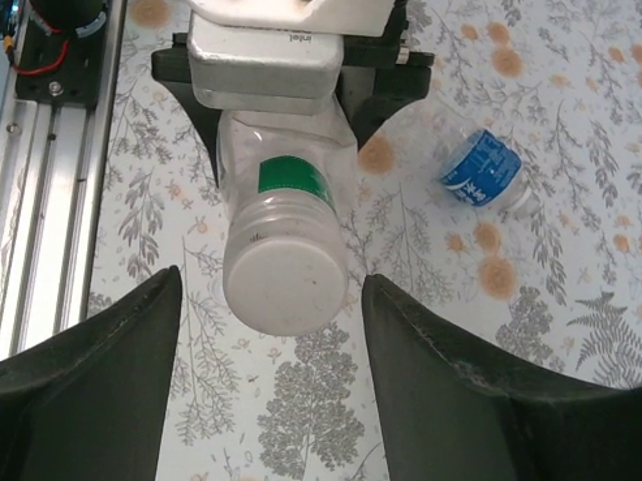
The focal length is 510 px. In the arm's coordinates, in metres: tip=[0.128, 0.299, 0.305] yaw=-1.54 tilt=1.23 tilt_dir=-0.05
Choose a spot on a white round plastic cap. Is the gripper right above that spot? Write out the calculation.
White round plastic cap: at (284, 284)
Where the gripper would land: (265, 289)
Error right in the picture ≈ 0.005 m
Error up in the picture ≈ 0.002 m
Picture right, in the arm's axes = (cos(yaw), sin(yaw)) = (cos(-1.54), sin(-1.54)) = (0.031, -1.000)
Picture up, in the arm's axes = (-sin(yaw), cos(yaw)) = (1.000, 0.031)
Move = error right · picture right + error up · picture up = 0.005 · (0.031, -1.000) + 0.002 · (1.000, 0.031) = (0.002, -0.005) m
Target = tip + move = (0.128, 0.299) + (0.002, -0.005) = (0.130, 0.294) m
Length of the move = √(0.002² + (-0.005)²) = 0.005 m
Lined up (within 0.02 m)? 0.005 < 0.02, so yes
